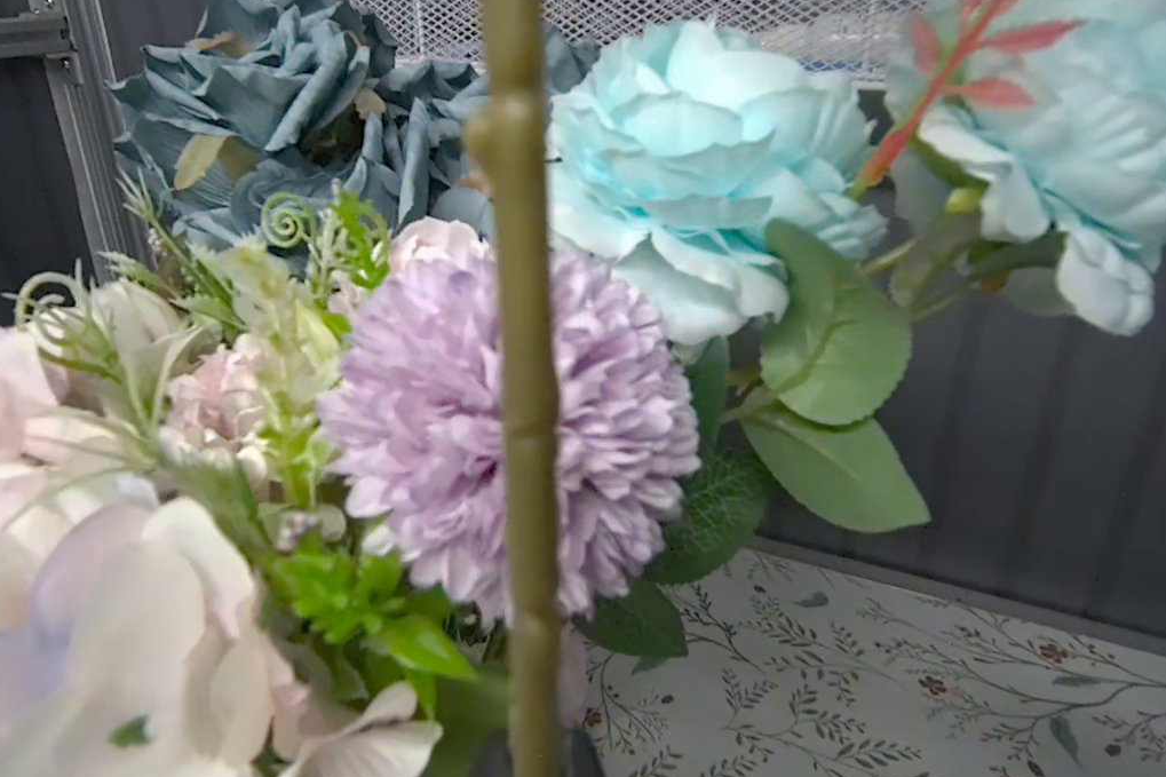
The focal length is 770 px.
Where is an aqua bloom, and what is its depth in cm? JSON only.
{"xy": [705, 140], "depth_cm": 14.4}
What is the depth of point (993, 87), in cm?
14.7
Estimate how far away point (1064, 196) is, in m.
0.15
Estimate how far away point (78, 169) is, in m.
0.80
